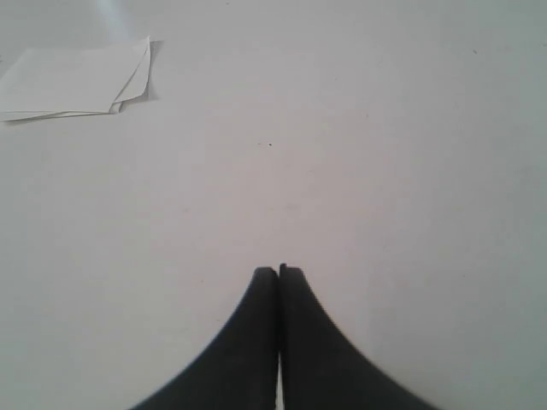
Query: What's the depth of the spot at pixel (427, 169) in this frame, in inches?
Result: 12.6 in
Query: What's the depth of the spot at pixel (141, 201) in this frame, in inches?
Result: 13.0 in
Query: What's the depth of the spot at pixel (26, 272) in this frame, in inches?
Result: 11.6 in
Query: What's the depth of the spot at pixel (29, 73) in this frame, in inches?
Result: 19.0 in
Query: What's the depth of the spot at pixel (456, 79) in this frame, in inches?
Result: 15.4 in
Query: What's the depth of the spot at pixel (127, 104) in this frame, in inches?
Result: 16.7 in
